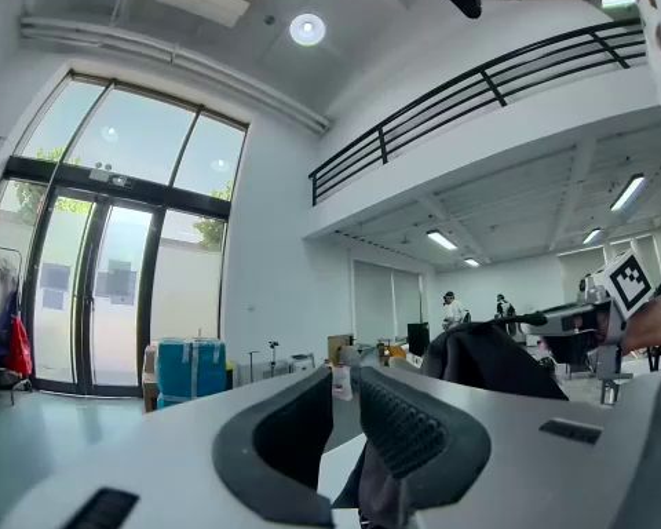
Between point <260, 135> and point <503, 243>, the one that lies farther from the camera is point <503, 243>.
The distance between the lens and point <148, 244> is 210 cm.
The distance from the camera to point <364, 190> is 244 cm.
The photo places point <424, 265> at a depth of 560 cm.
